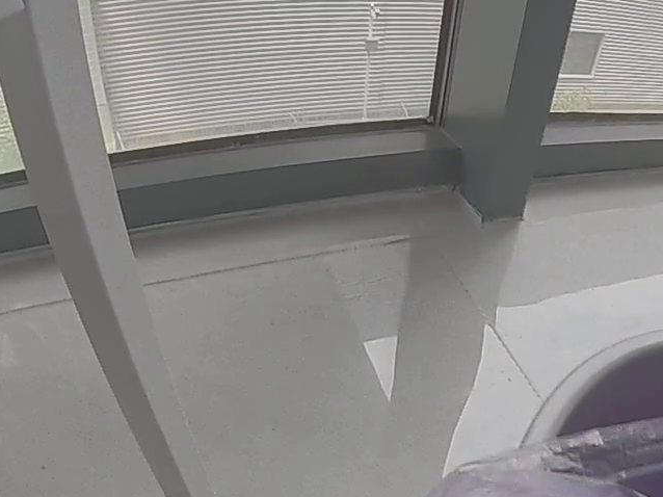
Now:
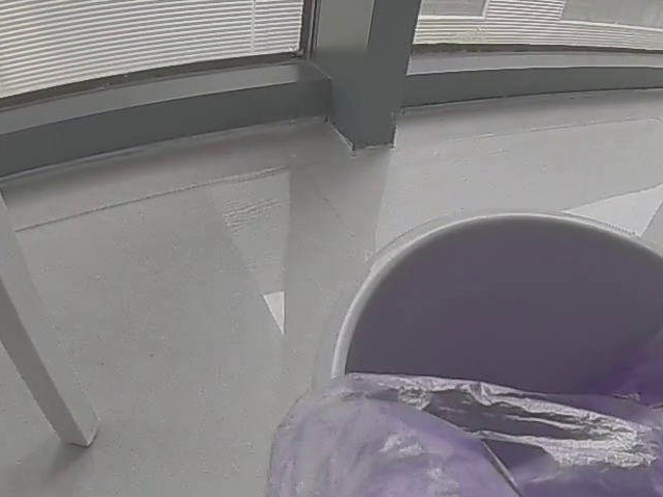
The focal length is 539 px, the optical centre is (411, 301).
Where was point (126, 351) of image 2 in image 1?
[244, 423]
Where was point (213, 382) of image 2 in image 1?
[333, 463]
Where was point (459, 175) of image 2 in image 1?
[587, 250]
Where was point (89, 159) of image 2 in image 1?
[213, 217]
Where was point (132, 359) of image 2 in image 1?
[250, 432]
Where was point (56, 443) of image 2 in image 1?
out of view
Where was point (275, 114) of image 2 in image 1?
[401, 180]
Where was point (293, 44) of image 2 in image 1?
[424, 110]
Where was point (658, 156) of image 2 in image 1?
out of view
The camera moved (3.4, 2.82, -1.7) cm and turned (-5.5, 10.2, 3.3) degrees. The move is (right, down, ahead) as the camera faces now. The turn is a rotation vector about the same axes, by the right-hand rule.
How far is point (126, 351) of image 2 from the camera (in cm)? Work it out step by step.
Same point in image 1: (244, 423)
Lens distortion: too large to triangulate
Depth ≈ 42.8 cm
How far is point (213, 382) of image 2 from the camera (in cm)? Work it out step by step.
Same point in image 1: (333, 463)
Lens distortion: too large to triangulate
Depth ≈ 42.9 cm
